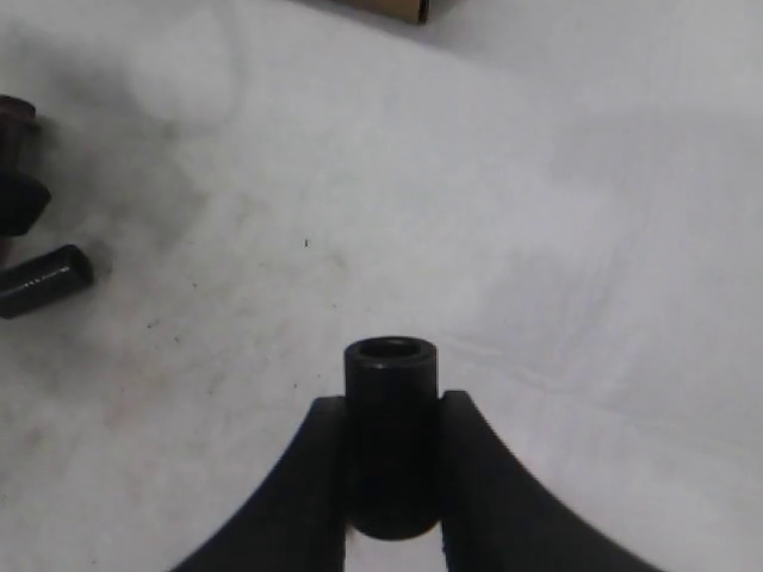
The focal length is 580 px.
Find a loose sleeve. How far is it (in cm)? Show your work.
Position in the image: (42, 280)
Edge pixels: (33, 259), (51, 303)
Size in pixels = sqrt((51 - 33)^2 + (303 - 259)^2) = 48 px
True size ≈ 1.6 cm
Distance from the camera = focal length * true size / size in pixels = 580 * 1.6 / 48 = 19.3 cm
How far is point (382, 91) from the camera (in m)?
0.213
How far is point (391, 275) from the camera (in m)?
0.207
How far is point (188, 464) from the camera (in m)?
0.200
